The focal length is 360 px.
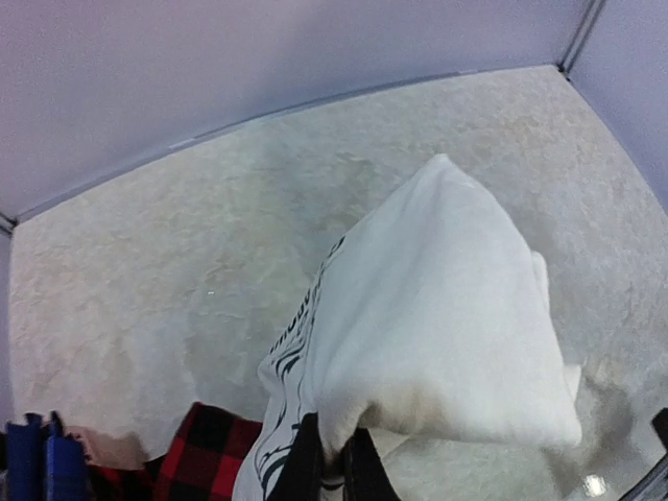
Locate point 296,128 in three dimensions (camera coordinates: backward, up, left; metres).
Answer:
(-0.508, 0.173, 0.051)

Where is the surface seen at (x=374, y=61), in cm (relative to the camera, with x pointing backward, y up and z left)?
(-50.1, 28.7, -6.6)

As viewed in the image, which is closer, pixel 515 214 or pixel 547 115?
pixel 515 214

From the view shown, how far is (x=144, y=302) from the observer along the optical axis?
0.405 meters

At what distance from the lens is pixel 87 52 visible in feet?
1.055

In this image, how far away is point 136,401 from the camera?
13.92 inches

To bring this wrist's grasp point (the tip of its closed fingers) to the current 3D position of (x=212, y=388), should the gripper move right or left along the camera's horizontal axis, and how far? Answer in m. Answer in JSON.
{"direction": "left", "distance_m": 0.134}

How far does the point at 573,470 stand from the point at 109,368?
0.584 metres

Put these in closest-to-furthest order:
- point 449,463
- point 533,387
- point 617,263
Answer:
point 533,387 → point 449,463 → point 617,263

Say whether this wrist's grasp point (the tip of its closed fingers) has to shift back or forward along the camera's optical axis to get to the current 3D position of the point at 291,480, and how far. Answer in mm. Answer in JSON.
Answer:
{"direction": "back", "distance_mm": 32}

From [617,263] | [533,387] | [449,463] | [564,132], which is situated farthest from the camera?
[564,132]

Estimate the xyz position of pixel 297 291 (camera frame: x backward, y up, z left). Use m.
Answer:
(-0.406, -0.053, 0.039)

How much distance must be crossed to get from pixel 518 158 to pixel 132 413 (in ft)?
2.075

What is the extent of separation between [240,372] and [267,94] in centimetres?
38.8

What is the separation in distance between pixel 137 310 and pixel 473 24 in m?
0.659

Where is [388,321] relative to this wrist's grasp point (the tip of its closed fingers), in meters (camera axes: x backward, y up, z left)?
(-0.002, 0.032, -0.015)

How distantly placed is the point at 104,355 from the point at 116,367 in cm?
2.5

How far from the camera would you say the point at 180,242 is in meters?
0.437

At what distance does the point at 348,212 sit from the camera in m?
0.447

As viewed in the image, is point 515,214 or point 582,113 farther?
point 582,113

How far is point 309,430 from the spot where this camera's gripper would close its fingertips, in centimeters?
1.5

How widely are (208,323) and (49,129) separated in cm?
36.7

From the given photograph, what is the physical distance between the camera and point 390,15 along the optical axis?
43.1 cm

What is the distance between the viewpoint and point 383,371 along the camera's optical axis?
84 mm

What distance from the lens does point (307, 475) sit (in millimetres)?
63

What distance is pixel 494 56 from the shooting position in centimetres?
55.3

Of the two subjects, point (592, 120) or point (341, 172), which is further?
point (592, 120)
